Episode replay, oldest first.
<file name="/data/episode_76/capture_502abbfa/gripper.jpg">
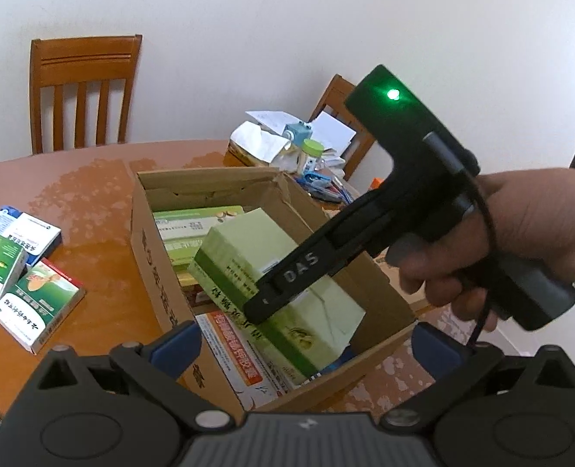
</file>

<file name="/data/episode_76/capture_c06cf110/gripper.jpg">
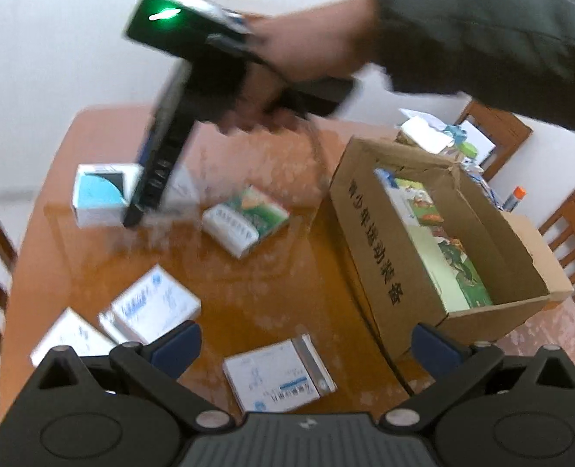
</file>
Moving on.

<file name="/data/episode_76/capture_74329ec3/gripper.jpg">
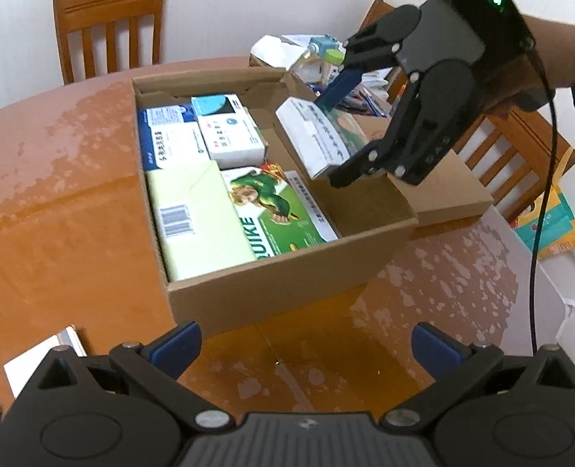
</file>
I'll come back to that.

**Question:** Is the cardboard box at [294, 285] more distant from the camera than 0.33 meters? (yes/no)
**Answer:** no

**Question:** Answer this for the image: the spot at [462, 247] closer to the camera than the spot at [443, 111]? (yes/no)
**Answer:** no

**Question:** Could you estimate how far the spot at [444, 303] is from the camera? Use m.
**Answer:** 0.356 meters

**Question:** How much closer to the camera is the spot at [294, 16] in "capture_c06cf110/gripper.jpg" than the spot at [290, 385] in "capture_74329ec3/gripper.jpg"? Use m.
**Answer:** 0.072 meters

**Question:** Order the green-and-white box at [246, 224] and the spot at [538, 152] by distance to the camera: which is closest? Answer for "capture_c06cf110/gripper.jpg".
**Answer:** the green-and-white box at [246, 224]

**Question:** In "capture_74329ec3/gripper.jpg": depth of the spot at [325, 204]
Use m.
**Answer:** 0.384 meters

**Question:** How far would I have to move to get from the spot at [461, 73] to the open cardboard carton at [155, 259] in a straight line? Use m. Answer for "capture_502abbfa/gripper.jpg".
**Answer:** 1.225 meters

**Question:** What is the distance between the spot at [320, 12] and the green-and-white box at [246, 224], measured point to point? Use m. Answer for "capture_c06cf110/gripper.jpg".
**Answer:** 0.251 meters

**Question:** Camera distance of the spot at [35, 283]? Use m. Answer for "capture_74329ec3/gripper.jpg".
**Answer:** 0.260 meters

